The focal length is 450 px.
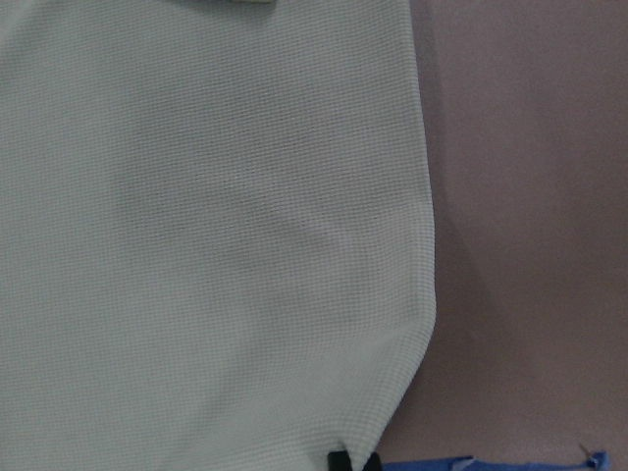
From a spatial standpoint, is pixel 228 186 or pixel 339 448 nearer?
pixel 339 448

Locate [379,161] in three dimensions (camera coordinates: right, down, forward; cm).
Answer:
(3.1, -3.5, 21.7)

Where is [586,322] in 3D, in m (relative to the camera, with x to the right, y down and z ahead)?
(0.122, 0.040, 0.203)

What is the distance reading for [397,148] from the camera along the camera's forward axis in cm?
21.5

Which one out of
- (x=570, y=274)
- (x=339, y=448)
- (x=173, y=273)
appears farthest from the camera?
(x=173, y=273)

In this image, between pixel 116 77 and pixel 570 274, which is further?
pixel 116 77

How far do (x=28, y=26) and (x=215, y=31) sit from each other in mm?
108

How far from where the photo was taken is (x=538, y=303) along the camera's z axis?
0.206 m

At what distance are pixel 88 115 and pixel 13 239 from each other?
0.260ft

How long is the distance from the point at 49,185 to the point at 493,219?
228 millimetres

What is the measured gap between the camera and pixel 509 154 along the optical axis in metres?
0.211

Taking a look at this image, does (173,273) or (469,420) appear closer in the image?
(469,420)

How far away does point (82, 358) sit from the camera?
0.237 metres

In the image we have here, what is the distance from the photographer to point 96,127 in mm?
240

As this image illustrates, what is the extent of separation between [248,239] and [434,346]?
4.04 inches

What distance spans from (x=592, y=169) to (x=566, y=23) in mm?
69

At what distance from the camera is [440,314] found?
212mm

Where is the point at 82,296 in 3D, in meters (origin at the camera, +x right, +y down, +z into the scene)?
(-0.122, 0.033, 0.238)

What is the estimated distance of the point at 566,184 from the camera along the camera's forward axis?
0.206 metres

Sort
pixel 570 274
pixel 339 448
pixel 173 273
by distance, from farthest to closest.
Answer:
pixel 173 273, pixel 570 274, pixel 339 448

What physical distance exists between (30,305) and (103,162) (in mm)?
86

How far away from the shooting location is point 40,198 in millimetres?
243

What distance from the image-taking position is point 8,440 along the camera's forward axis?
0.242 m
